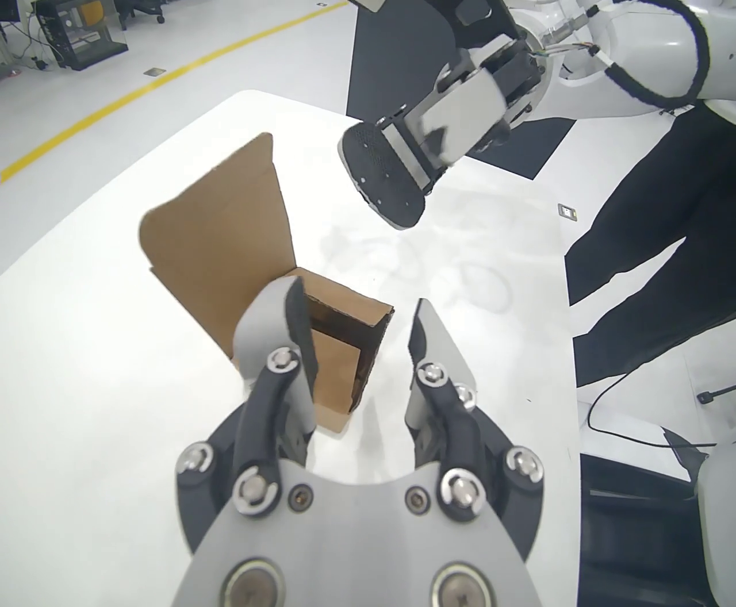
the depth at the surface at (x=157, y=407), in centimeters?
22.0 centimeters
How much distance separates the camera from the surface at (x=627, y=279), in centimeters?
143.0 centimeters
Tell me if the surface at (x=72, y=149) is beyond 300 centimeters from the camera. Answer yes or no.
no
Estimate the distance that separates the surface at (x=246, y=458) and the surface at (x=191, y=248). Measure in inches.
3.3 inches
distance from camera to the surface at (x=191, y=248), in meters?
0.107 meters
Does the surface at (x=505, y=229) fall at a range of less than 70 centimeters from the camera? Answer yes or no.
yes
